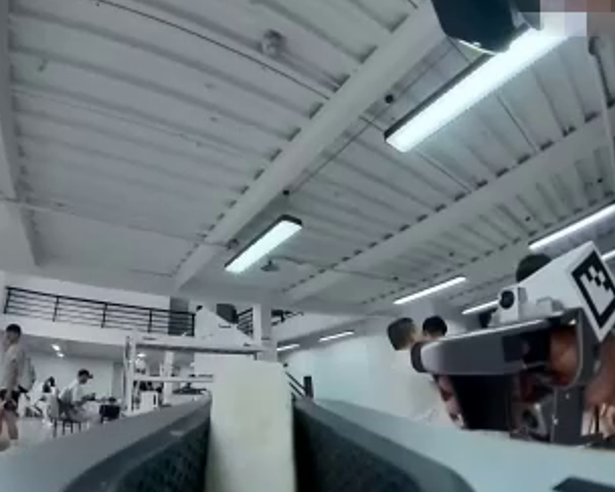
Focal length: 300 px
Question: I want to know how far the spot at pixel (276, 128) is from the camera.
[A] 3.15 m
[B] 2.03 m
[C] 4.90 m
[D] 7.60 m
Answer: [B]

Question: Which sits further from the lens, the spot at pixel (17, 201) or the spot at pixel (468, 201)?
[A] the spot at pixel (17, 201)
[B] the spot at pixel (468, 201)
Answer: [B]

Question: Tell me how far into the scene the spot at pixel (361, 209) sits, measured from the camera.
[A] 1.63 m
[B] 3.14 m
Answer: [B]

